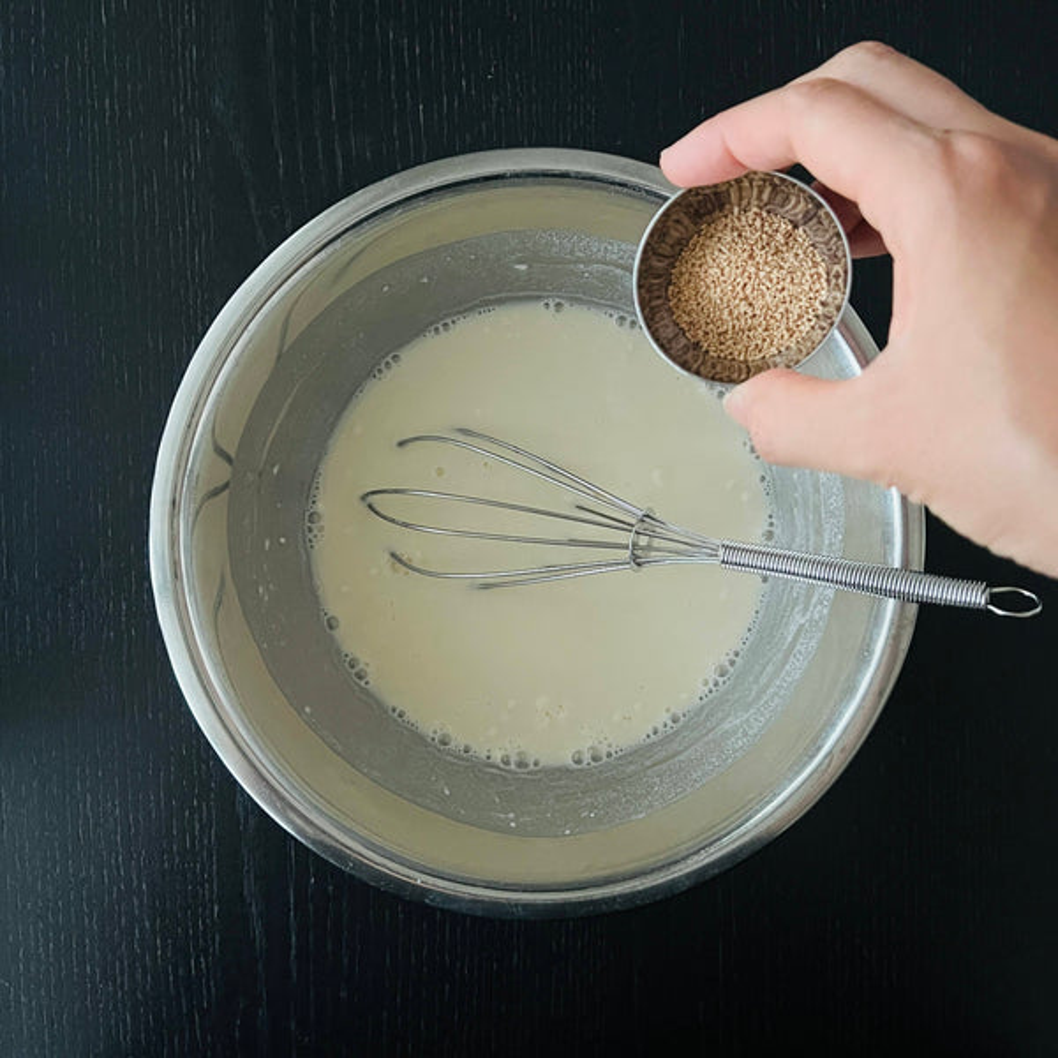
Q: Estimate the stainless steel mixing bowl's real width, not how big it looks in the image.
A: 9.3 inches
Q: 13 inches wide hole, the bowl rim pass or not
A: Yes
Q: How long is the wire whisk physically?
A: 8.7 inches
